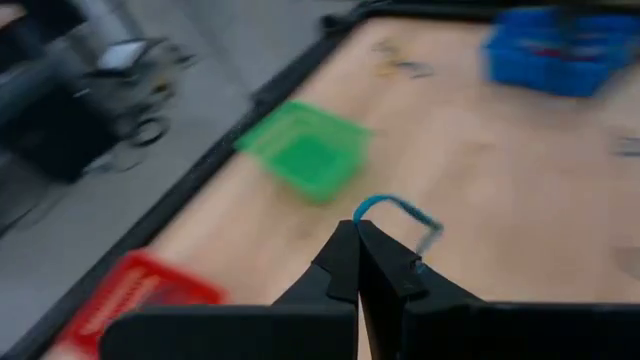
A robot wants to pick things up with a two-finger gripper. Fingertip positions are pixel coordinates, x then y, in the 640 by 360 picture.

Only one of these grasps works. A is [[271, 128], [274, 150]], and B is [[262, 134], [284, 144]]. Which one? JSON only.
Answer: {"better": "B", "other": "off_balance"}

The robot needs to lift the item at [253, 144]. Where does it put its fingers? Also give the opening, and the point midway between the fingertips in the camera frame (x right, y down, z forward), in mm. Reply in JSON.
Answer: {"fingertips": [[277, 198], [298, 176]], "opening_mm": 43, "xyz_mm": [-46, 5, 428]}

